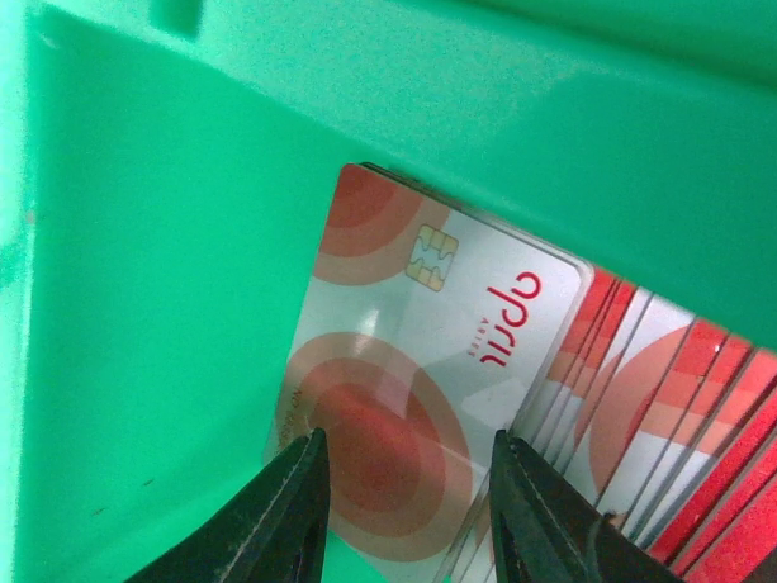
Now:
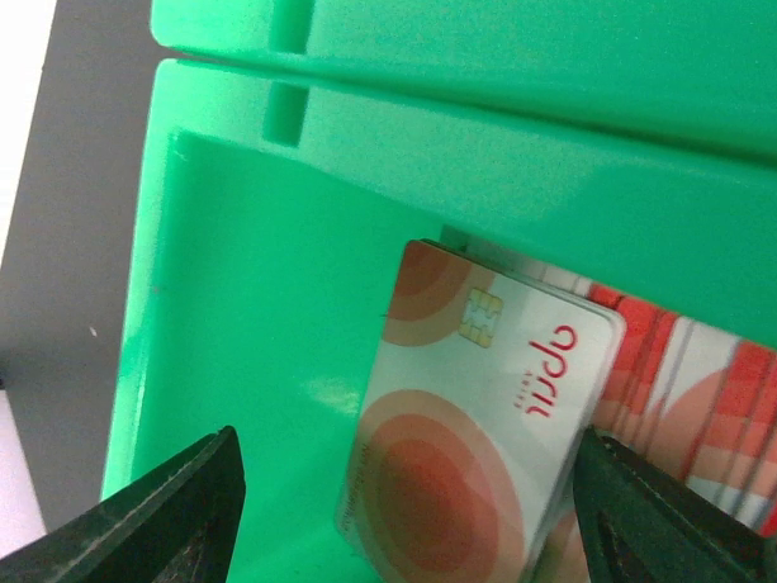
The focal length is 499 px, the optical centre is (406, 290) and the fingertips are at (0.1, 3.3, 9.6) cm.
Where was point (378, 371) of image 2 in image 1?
[309, 311]
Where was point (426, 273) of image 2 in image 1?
[367, 203]
